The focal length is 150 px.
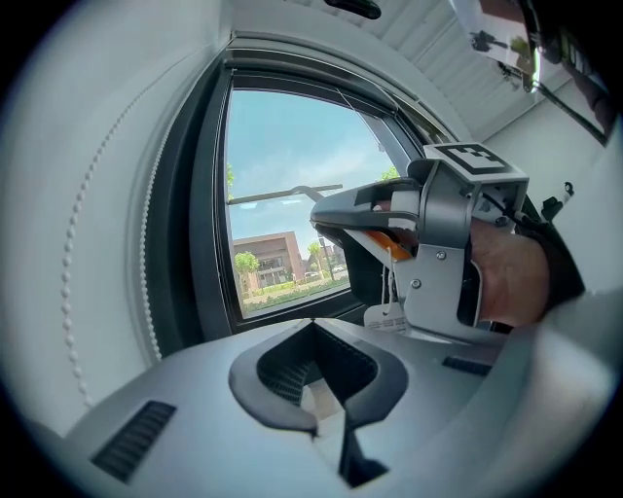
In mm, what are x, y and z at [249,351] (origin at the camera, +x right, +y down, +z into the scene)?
(-31, 52, 62)

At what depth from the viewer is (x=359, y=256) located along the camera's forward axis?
0.144m

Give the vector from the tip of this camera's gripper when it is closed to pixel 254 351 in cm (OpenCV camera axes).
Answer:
(-3.6, -0.1, -4.8)

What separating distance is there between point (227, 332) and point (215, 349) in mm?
83

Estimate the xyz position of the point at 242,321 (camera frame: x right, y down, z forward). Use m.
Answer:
(-0.081, 0.087, 0.155)

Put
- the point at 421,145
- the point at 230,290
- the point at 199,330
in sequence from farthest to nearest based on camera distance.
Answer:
the point at 421,145
the point at 230,290
the point at 199,330

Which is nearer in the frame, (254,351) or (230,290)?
(254,351)

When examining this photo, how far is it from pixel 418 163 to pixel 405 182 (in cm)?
1.8

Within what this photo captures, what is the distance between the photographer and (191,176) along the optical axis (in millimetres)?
150

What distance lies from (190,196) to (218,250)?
3.01 inches

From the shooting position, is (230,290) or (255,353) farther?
(230,290)

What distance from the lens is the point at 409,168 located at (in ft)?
0.308

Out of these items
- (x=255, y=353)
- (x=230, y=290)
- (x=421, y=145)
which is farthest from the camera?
(x=421, y=145)

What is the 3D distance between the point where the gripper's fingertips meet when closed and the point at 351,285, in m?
0.051

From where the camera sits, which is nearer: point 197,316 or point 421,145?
point 197,316

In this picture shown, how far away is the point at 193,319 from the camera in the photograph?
4.50 inches

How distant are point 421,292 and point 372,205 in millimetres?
74

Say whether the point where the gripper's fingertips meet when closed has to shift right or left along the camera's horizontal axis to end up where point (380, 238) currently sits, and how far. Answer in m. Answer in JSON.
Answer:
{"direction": "right", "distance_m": 0.053}

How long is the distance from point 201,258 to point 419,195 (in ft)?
0.698

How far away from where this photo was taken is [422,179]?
9.2cm

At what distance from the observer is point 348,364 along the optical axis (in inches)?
2.68

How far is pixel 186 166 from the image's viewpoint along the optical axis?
142 mm

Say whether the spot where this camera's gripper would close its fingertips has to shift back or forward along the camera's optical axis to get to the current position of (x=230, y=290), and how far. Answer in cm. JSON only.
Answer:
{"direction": "forward", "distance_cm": 5.5}

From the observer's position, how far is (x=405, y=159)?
583mm

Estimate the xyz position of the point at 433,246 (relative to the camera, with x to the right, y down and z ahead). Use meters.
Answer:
(0.071, -0.001, 0.071)

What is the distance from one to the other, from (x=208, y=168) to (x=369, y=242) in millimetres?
221

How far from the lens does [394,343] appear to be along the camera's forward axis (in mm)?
63
